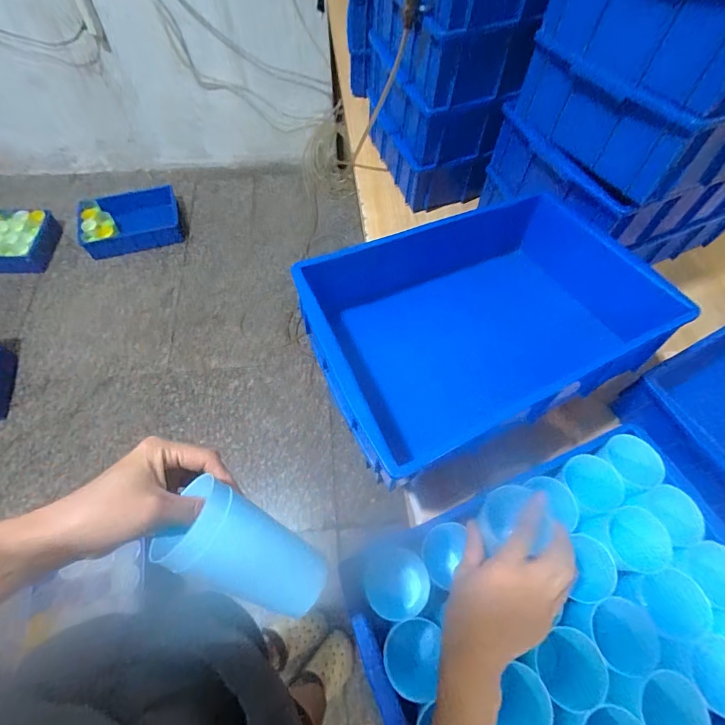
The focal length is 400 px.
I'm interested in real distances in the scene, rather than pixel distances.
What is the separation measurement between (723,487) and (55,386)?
1774 mm

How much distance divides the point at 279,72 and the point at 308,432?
5.092 feet

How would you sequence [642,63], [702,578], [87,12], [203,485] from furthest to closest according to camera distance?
[87,12]
[642,63]
[702,578]
[203,485]

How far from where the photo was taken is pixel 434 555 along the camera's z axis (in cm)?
45.7

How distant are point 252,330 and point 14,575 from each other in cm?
127.6

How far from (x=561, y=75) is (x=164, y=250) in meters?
1.572

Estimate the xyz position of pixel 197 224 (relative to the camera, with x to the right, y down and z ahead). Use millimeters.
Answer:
(-723, -607, 1736)

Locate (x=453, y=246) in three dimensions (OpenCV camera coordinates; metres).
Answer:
(0.132, -0.167, 0.570)

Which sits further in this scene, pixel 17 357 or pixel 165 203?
pixel 165 203

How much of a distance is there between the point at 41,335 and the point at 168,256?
0.556 m

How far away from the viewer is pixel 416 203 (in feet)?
2.681

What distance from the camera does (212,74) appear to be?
1648 mm

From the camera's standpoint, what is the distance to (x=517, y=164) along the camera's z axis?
673 mm

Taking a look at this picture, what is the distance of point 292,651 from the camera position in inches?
41.17

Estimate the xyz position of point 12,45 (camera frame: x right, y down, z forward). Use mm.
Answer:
(-1402, -1271, 1583)

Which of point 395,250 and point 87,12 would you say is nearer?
point 395,250

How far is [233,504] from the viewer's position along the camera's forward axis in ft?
0.968

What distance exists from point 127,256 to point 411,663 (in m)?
1.799

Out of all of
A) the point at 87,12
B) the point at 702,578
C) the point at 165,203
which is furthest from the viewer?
the point at 165,203

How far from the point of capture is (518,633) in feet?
1.089

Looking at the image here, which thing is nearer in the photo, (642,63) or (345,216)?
(642,63)

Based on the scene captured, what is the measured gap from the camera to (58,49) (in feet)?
5.183

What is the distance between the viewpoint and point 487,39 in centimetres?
62.3
